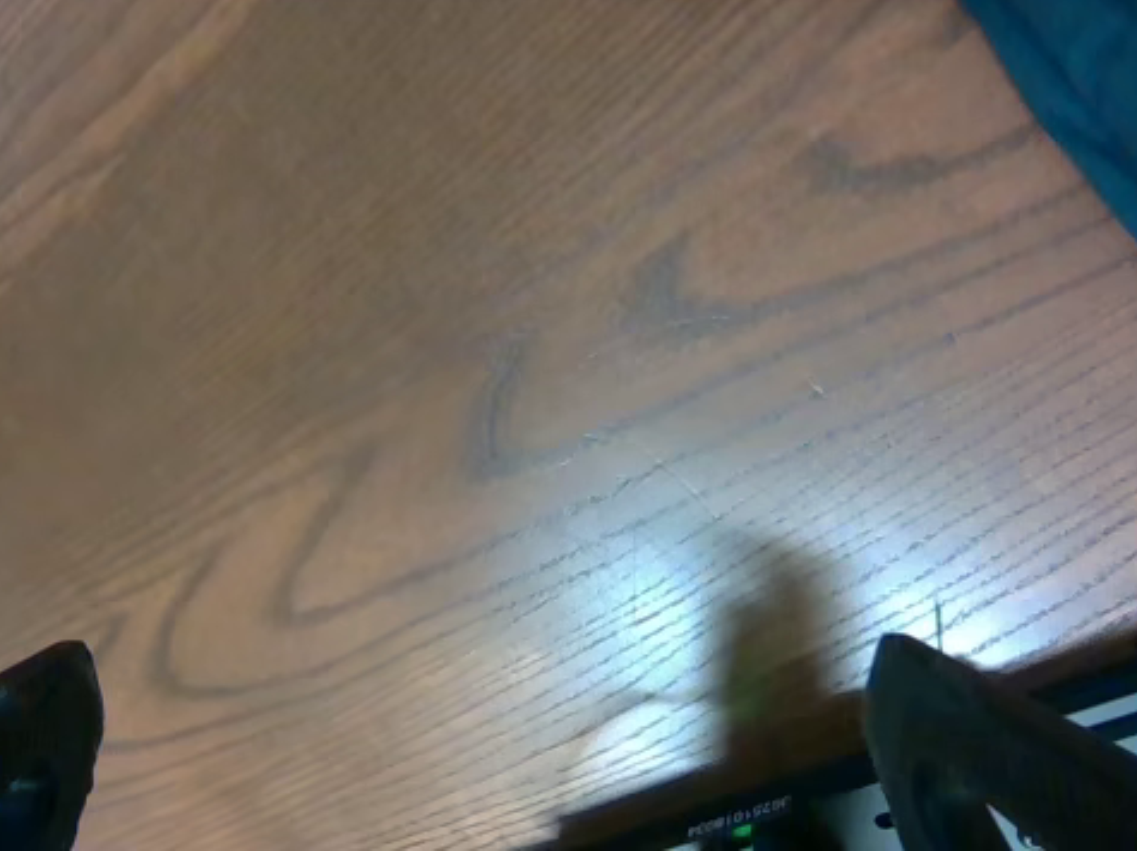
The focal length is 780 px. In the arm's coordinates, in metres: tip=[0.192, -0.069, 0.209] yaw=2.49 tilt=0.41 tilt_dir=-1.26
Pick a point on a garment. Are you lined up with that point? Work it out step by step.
Garment: at (1123, 58)
Where the gripper would land: (671, 401)
Gap right in the picture ≈ 0.124 m
Gap up in the picture ≈ 0.112 m
Picture right, in the arm's axes = (cos(yaw), sin(yaw)) = (cos(2.49), sin(2.49)) = (-0.795, 0.606)
Picture up, in the arm's axes = (-sin(yaw), cos(yaw)) = (-0.606, -0.795)
Move = gap right · picture right + gap up · picture up = 0.124 · (-0.795, 0.606) + 0.112 · (-0.606, -0.795) = (-0.166, -0.014) m
New position = tip + move = (0.192, -0.069) + (-0.166, -0.014) = (0.026, -0.083) m
Length of the move = √((-0.166)² + (-0.014)²) = 0.167 m
Lined up (within 0.02 m)? 0.167 ≥ 0.02, so no
